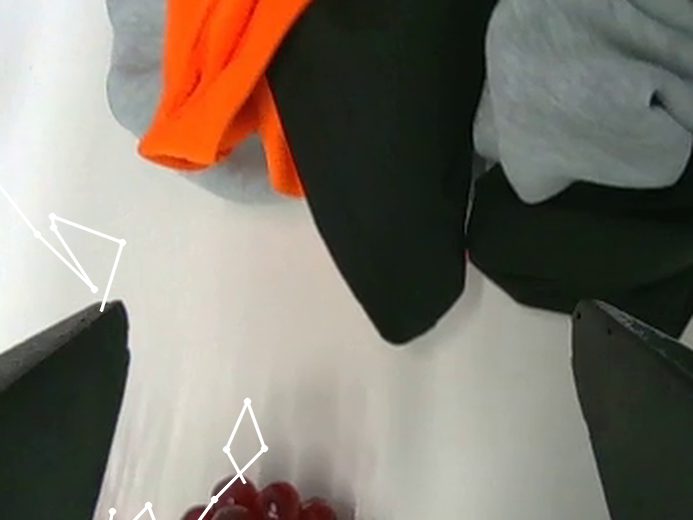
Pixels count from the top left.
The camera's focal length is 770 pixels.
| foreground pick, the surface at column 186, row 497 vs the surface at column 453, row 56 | surface at column 453, row 56 |
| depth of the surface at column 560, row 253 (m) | 0.28 |
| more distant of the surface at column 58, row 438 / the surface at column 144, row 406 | surface at column 144, row 406 |
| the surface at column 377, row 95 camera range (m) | 0.27 |
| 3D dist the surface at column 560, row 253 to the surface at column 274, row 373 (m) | 0.19 |
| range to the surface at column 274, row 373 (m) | 0.42 |
